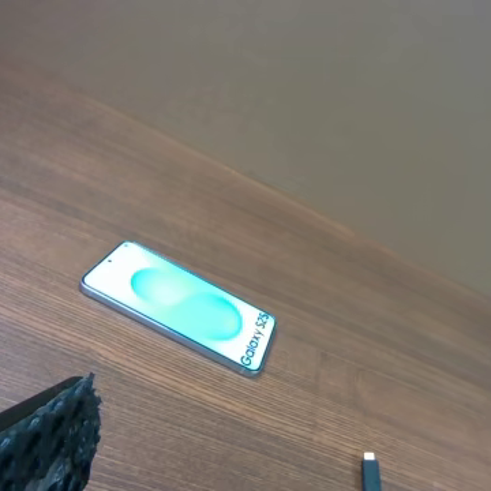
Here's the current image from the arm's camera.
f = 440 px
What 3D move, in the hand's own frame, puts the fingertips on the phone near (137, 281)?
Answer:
left by 0.135 meters, down by 0.102 meters, forward by 0.224 meters
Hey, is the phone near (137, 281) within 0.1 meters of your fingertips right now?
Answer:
no
